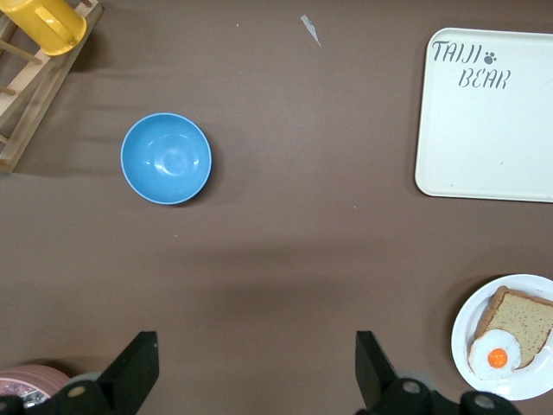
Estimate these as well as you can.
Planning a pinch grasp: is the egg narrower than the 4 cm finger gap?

no

